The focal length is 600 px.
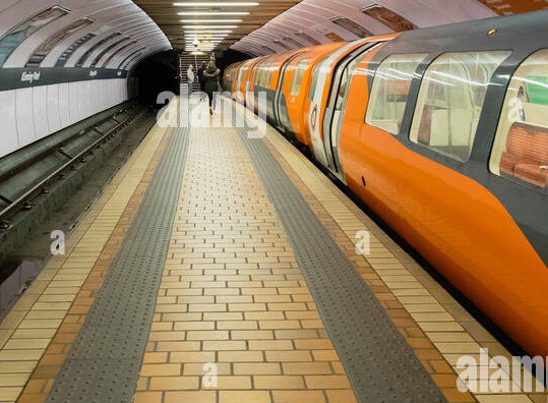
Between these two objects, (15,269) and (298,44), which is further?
(298,44)

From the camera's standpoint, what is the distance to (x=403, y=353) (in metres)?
3.94

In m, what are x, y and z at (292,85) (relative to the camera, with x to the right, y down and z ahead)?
(0.36, -2.67, 13.62)

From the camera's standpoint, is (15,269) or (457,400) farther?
(15,269)

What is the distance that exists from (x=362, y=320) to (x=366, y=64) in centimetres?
452

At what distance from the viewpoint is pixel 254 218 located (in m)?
7.23

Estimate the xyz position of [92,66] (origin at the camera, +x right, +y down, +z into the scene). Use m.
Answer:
(-6.72, -4.96, 21.01)

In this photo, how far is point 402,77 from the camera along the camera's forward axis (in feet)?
21.3

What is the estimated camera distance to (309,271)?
5.43 metres

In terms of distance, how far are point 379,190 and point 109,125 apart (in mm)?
18892

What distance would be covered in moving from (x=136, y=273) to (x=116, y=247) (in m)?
0.76

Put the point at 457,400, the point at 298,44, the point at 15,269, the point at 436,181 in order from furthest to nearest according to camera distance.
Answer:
the point at 298,44
the point at 15,269
the point at 436,181
the point at 457,400

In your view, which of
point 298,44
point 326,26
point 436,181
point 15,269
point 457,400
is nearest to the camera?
point 457,400

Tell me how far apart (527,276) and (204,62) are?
44.4 meters

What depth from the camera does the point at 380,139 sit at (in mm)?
6672

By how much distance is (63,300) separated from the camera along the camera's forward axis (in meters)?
4.54

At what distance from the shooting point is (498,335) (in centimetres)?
426

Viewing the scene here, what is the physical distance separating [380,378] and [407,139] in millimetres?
2788

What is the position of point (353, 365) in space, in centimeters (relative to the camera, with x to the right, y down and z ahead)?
(46, 99, 381)

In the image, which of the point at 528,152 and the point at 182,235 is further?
the point at 182,235

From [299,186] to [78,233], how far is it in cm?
385

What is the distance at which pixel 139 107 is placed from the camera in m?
34.7

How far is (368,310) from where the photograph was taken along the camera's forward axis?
4.57 m
